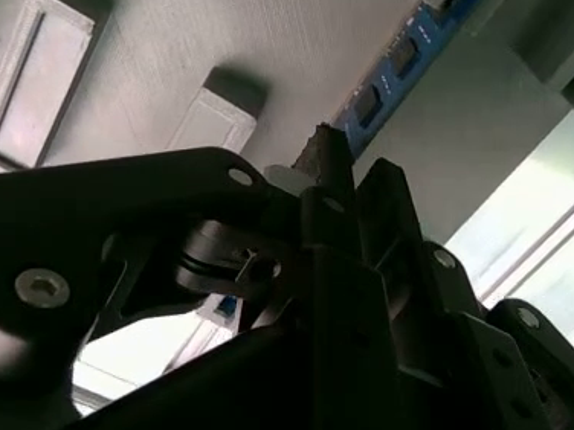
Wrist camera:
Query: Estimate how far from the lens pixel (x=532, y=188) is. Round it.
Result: approximately 0.18 metres
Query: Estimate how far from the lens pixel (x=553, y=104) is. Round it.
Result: approximately 0.17 metres
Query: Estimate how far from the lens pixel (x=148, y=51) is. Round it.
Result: approximately 0.17 metres
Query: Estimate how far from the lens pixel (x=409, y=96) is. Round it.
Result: approximately 0.17 metres
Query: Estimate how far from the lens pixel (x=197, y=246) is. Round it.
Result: approximately 0.11 metres
